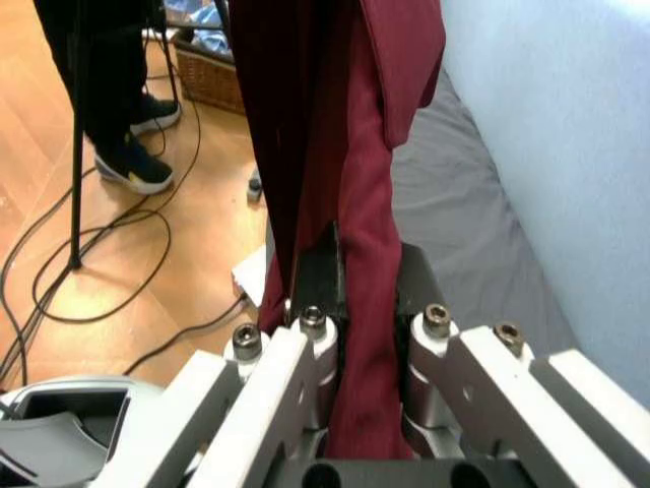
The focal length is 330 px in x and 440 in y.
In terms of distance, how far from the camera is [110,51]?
90.5cm

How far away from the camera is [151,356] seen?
94.5 centimetres

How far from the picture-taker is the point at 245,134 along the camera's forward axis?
153.0 cm

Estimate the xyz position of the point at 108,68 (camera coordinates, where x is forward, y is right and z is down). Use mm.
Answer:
(929, -604, -371)

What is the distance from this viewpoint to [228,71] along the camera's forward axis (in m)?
1.49

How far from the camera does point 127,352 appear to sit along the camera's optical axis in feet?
3.08

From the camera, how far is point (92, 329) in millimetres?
954

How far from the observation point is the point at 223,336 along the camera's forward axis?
3.313 feet

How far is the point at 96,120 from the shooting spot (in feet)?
3.42

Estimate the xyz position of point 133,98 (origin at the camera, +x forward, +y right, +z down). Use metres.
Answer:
(1.092, -0.624, -0.362)

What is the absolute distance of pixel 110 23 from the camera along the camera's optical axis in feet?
2.77
